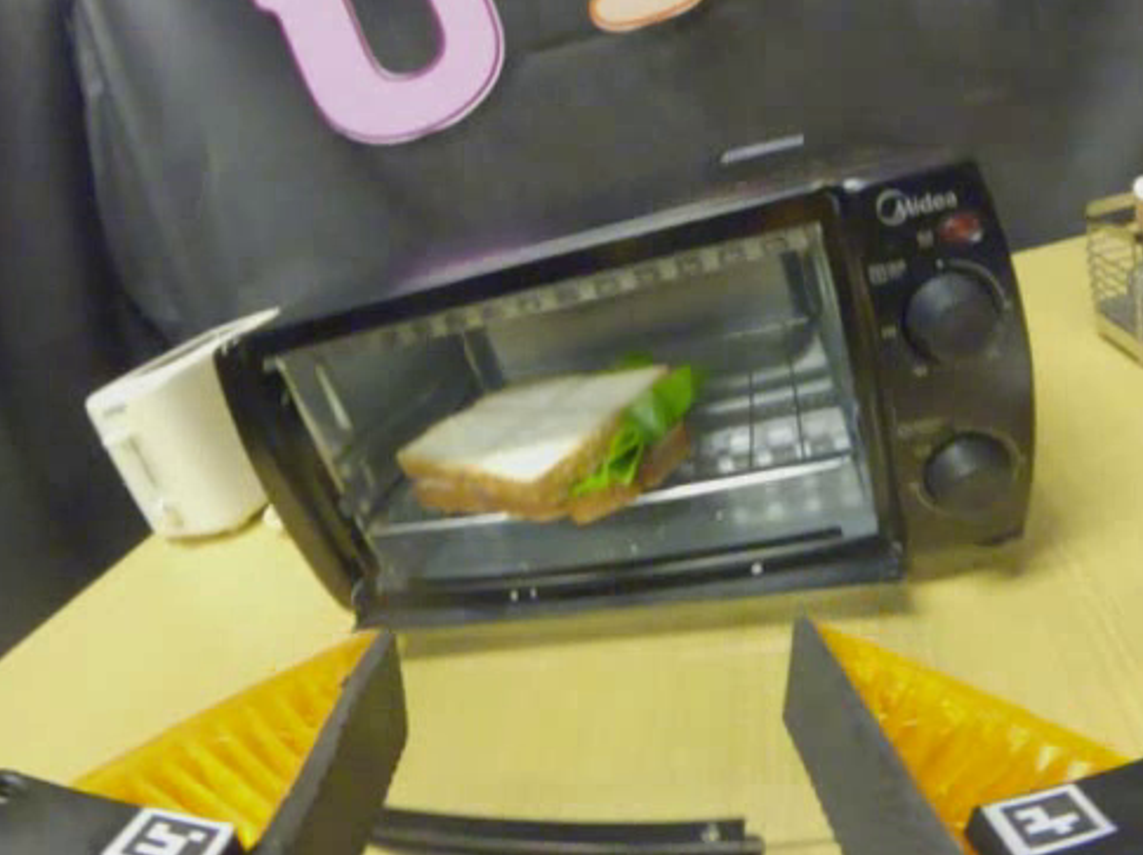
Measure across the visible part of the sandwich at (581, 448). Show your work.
Real size ~ 13.8 cm
Endpoints: (408, 476), (689, 431)
Size in pixels = sqrt((689 - 408)**2 + (476 - 431)**2) = 285 px
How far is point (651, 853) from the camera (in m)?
0.174
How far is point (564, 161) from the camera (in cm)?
80.2
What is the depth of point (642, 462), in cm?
33.1
